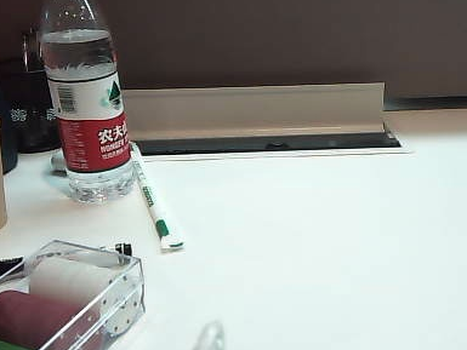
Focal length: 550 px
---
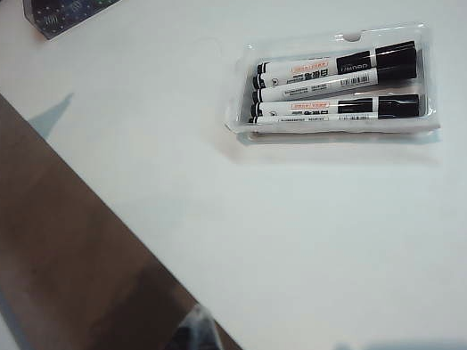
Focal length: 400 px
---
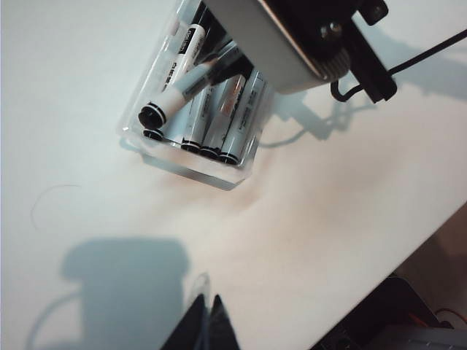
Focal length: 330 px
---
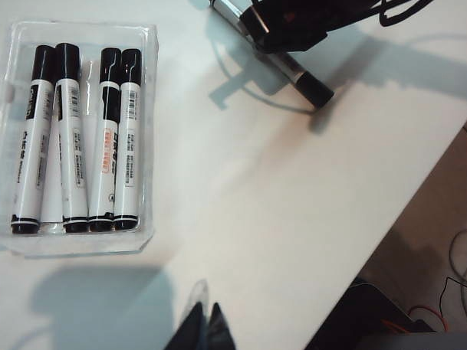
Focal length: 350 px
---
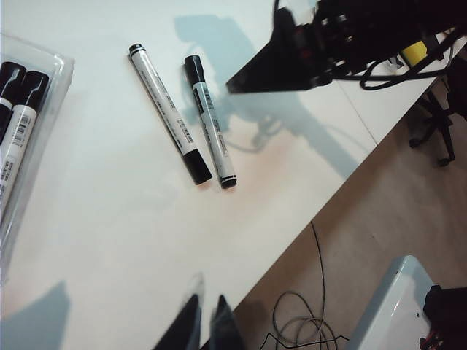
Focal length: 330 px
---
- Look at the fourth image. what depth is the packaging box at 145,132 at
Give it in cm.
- About 25.8 centimeters
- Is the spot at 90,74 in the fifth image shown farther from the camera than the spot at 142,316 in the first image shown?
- Nope
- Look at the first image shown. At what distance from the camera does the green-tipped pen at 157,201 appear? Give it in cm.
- About 52.9 centimeters
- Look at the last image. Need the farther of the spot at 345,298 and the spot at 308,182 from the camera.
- The spot at 345,298
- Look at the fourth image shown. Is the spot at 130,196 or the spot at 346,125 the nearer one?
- The spot at 130,196
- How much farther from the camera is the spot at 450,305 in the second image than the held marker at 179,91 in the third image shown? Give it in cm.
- 7.1 centimeters
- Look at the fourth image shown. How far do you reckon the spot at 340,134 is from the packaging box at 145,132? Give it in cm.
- About 16.1 centimeters
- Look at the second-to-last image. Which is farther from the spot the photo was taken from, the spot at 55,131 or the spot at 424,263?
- The spot at 424,263
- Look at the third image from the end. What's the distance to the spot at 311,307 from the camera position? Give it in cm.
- About 24.7 centimeters
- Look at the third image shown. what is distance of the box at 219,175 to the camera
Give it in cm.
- About 24.3 centimeters
